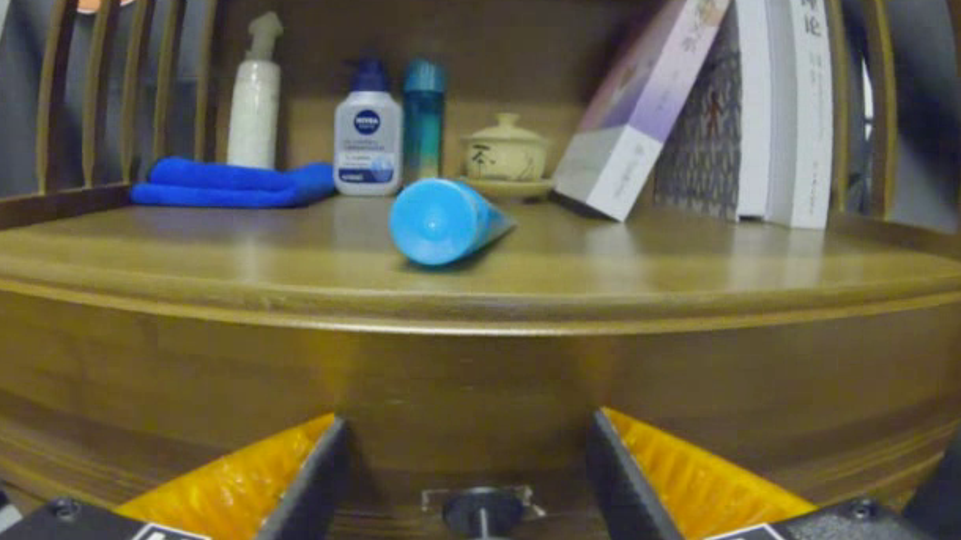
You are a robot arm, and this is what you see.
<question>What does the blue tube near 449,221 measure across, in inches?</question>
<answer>Maybe 1.3 inches.</answer>
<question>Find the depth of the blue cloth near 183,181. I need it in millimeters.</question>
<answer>329 millimeters or so.</answer>
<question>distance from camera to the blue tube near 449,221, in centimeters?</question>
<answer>The blue tube near 449,221 sits about 16.9 centimeters away.</answer>
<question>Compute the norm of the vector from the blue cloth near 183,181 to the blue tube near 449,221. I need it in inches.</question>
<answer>They're about 10.3 inches apart.</answer>
